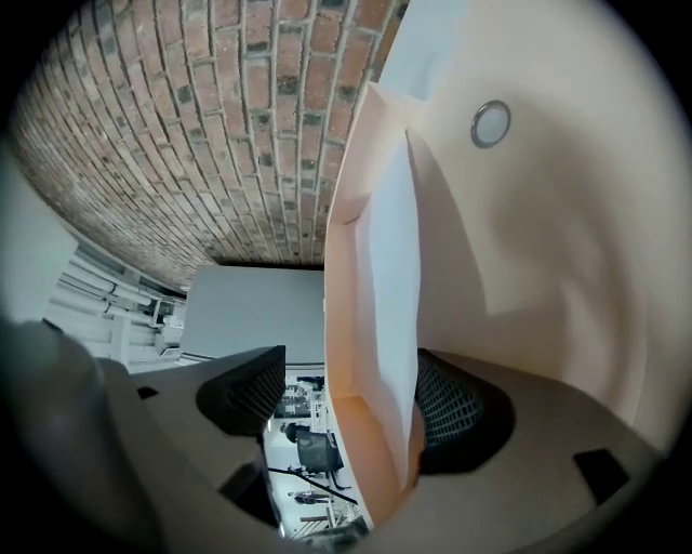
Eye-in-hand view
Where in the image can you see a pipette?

I can't see the pipette here.

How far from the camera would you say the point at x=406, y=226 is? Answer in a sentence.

Seen from the camera, the point at x=406, y=226 lies at a depth of 137 millimeters.

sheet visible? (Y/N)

Y.

